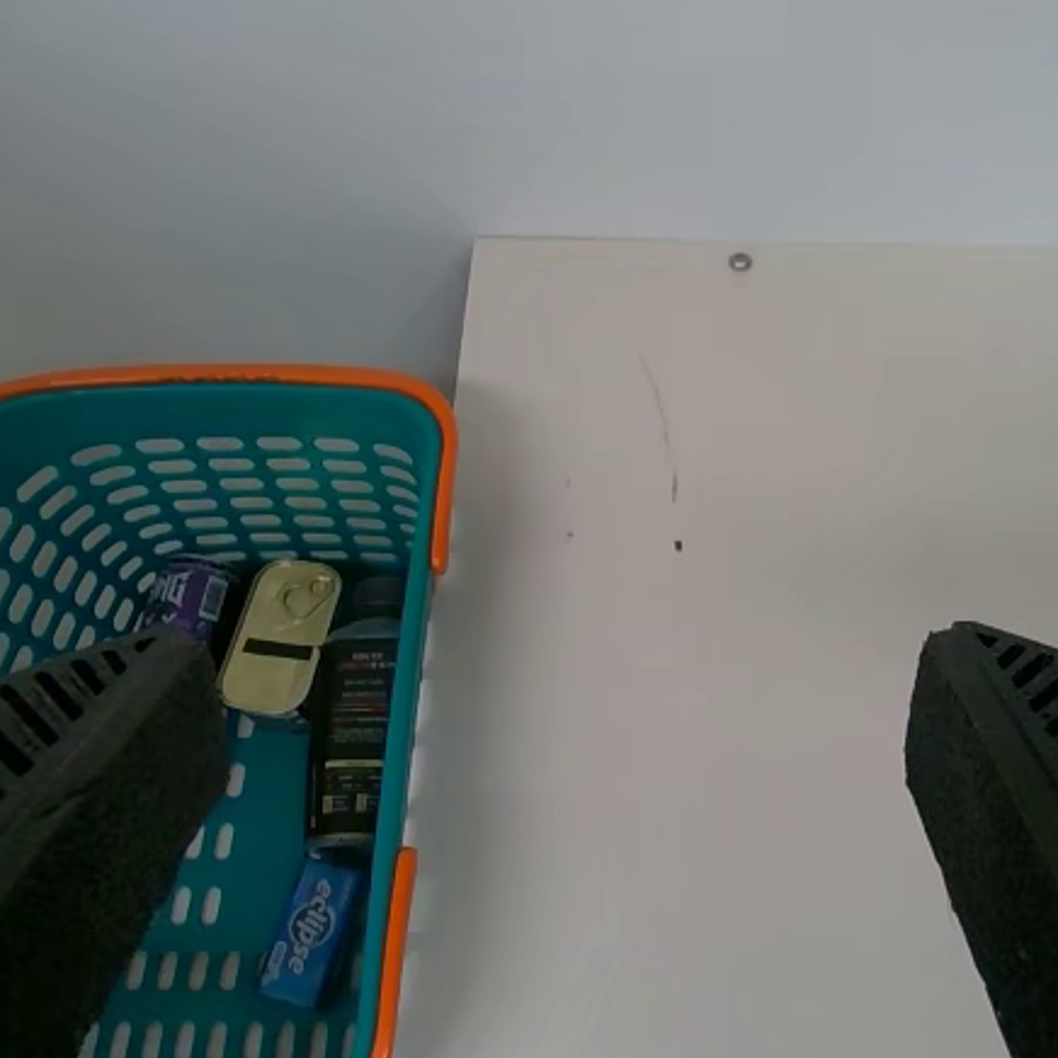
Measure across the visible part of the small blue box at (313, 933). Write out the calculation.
Actual size ≈ 3.8 cm
Edges: (280, 920), (340, 945)
Size in pixels = √((340 − 280)² + (945 − 920)²) = 65 px
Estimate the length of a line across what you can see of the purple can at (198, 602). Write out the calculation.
Actual size ≈ 4.6 cm
Edges: (154, 585), (225, 612)
Size in pixels = √((225 − 154)² + (612 − 585)²) = 76 px
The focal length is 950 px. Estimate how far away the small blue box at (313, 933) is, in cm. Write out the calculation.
Depth = focal length × actual size ÷ size in pixels = 950 × 3.8 ÷ 65 = 55.5 cm
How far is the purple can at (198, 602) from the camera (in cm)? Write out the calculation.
Depth = focal length × actual size ÷ size in pixels = 950 × 4.6 ÷ 76 = 57.5 cm
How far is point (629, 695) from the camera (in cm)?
46.9
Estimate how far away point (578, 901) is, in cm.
42.3
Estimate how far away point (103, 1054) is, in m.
0.52
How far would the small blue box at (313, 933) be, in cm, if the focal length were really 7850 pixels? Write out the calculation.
Depth = focal length × actual size ÷ size in pixels = 7850 × 3.8 ÷ 65 = 458.9 cm
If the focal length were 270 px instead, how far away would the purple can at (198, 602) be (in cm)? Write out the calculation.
Depth = focal length × actual size ÷ size in pixels = 270 × 4.6 ÷ 76 = 16.3 cm
